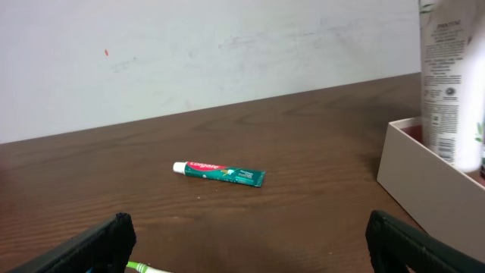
- On the wrist camera, does the arm need to shift up or down to be pointed dead at the white tube? Answer in a sentence.
- Go up to aim at the white tube.
- Would a move to the left bring the gripper in line with the white tube? True or false?
- false
